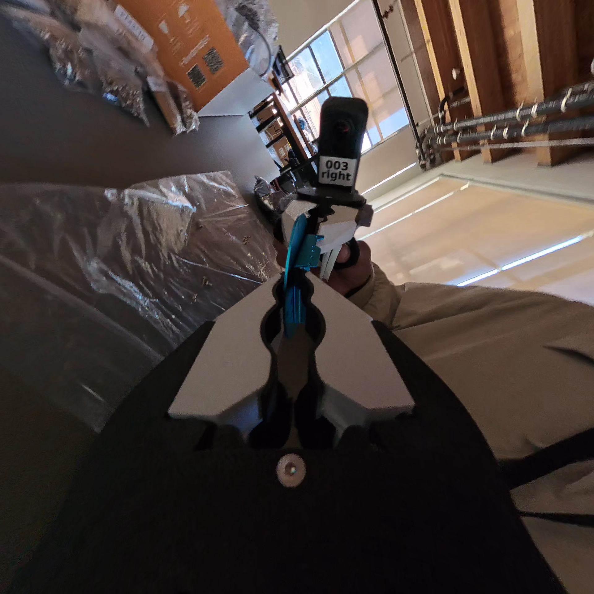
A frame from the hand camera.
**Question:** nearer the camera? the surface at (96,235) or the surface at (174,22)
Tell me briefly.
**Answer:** The surface at (96,235), it seems.

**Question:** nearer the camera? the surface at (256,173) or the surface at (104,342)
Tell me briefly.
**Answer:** The surface at (104,342), it seems.

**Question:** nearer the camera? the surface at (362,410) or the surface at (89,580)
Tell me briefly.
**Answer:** The surface at (89,580), it seems.

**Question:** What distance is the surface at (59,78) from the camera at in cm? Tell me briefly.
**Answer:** Looks like 14.9 cm.

